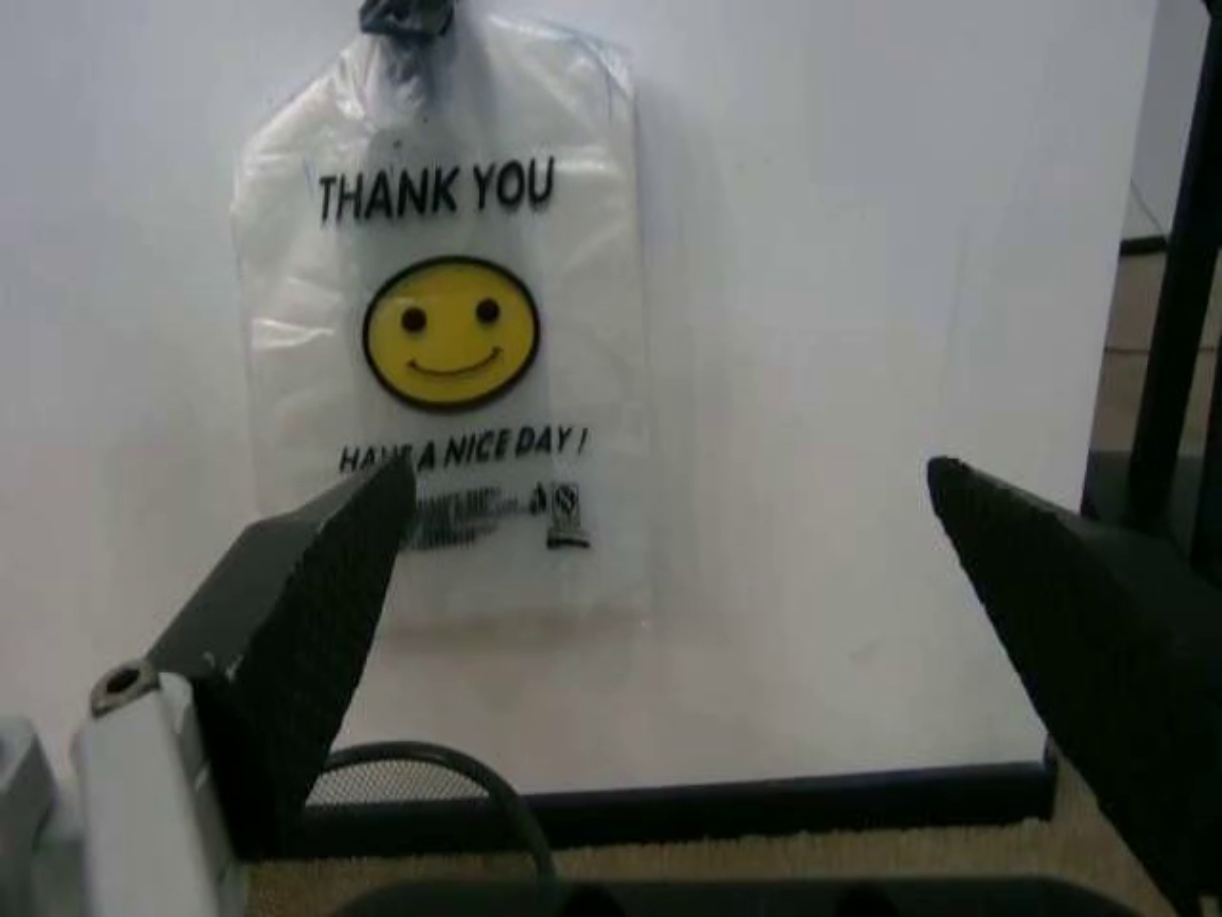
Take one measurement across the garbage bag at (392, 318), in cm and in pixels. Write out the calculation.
Actual size ~ 31.6 cm
Endpoints: (244, 326), (644, 305)
Size in the image = sqrt((644 - 244)**2 + (326 - 305)**2) = 401 px
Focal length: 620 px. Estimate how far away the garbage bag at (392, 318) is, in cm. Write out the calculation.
Depth = focal length * actual size / size in the image = 620 * 31.6 / 401 = 48.9 cm
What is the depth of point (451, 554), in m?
0.532
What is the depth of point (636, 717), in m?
0.598
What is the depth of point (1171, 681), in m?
0.071
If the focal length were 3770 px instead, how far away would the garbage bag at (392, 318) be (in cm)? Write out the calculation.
Depth = focal length * actual size / size in the image = 3770 * 31.6 / 401 = 297.1 cm
